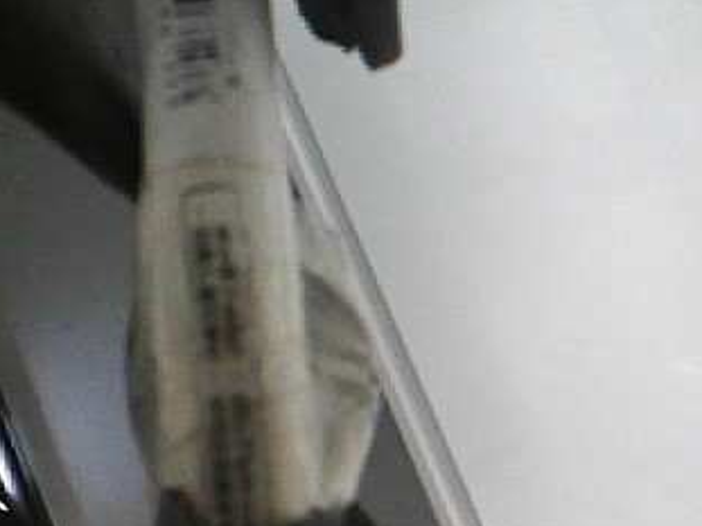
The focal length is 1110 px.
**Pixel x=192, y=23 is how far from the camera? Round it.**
12 centimetres

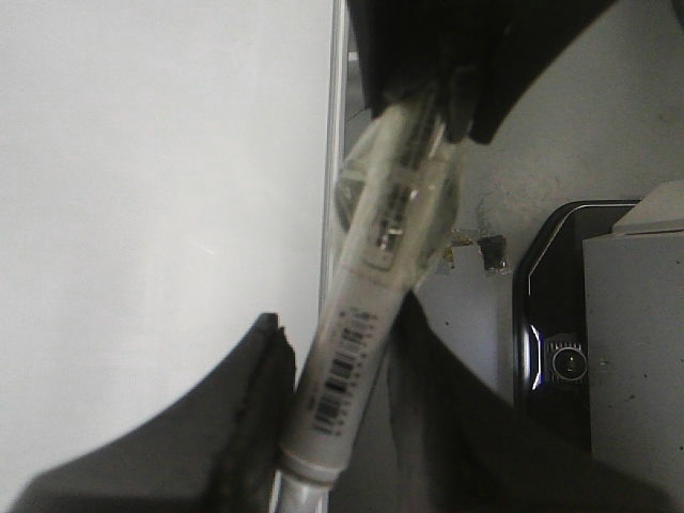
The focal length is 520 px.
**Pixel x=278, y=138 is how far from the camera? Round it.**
38 centimetres

